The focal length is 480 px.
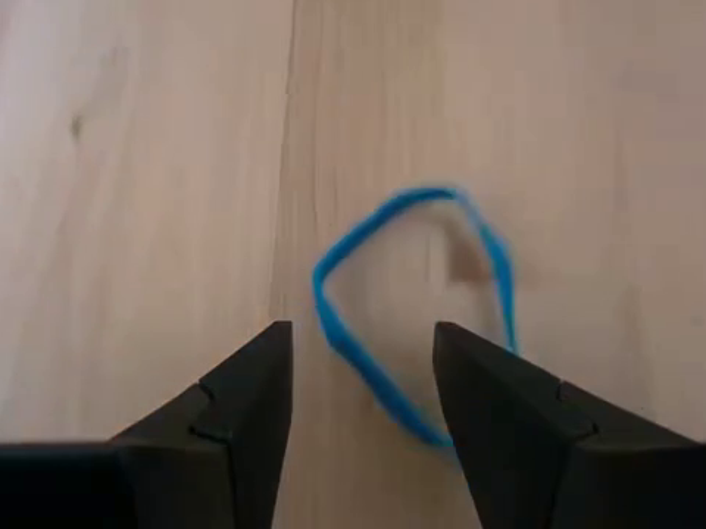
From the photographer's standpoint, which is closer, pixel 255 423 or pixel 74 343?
pixel 255 423

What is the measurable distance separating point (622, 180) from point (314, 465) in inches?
4.34

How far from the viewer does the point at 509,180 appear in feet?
0.436

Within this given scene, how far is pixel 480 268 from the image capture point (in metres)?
0.127

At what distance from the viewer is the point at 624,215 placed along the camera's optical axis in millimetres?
130

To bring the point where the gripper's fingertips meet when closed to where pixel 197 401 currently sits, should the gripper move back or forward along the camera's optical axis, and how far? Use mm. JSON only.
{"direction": "back", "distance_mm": 42}

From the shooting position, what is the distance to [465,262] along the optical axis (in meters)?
0.127

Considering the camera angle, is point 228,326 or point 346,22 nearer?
point 228,326

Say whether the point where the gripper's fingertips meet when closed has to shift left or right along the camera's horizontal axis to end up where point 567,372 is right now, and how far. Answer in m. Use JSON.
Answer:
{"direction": "right", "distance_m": 0.048}

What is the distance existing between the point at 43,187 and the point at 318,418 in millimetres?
105

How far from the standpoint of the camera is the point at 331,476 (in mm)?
114

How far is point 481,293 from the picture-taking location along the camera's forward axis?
12.5 cm

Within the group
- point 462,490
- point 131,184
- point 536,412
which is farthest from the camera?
point 131,184

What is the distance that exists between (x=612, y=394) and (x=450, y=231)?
5.5 cm

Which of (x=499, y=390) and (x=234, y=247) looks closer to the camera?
(x=499, y=390)

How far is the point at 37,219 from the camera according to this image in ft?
0.438

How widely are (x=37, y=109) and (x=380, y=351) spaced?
0.129 metres

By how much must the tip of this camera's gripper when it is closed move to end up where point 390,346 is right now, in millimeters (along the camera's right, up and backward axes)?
(6, -3, -12)

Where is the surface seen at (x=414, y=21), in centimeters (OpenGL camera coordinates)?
(1.9, 7.5, -14.7)

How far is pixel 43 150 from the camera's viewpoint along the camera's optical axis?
139 millimetres

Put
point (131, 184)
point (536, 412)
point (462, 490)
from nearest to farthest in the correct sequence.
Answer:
point (536, 412) → point (462, 490) → point (131, 184)

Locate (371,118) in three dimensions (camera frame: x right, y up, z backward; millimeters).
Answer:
(5, 42, -139)

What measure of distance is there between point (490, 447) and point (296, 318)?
6.0 cm

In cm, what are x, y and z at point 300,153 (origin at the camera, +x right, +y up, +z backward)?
(-1.5, 3.2, -13.6)

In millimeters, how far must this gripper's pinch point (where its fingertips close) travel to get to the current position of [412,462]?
31

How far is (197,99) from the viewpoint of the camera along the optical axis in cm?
14.2
